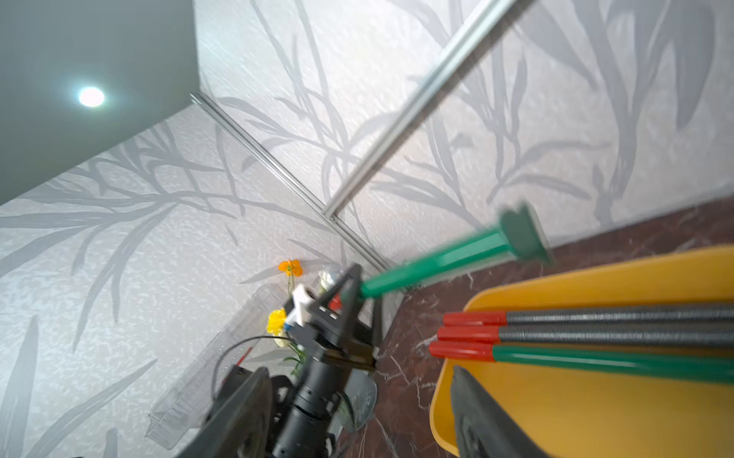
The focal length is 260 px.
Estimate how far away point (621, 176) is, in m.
0.419
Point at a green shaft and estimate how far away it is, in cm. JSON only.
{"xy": [640, 368], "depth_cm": 26.1}
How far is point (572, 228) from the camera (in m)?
0.511
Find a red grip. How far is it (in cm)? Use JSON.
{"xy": [460, 350], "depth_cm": 40.7}
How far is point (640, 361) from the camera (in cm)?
26.3
